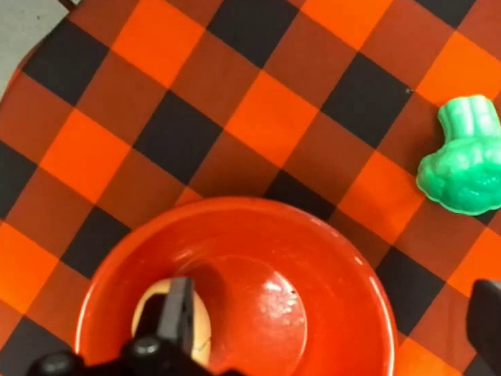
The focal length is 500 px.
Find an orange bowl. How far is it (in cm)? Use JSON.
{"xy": [286, 284], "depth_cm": 29.9}
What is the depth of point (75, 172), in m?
0.296
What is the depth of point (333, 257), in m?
0.253
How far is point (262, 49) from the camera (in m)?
0.288
